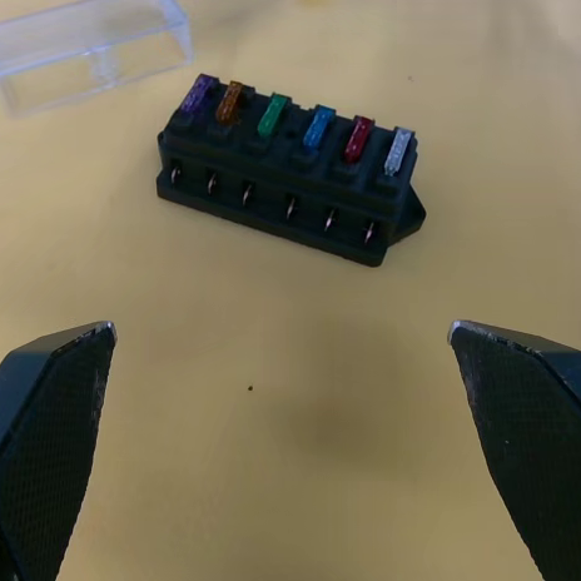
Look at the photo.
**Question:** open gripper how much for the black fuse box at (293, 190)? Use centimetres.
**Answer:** about 4.9cm

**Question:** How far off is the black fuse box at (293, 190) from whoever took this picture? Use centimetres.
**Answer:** about 17.2cm

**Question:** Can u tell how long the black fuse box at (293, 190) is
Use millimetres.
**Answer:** about 101mm

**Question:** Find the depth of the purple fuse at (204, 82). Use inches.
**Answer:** about 7.3in

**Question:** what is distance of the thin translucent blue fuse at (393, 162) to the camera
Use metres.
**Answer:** about 0.163m

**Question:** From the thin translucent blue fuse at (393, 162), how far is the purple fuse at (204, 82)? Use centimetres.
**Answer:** about 7.7cm

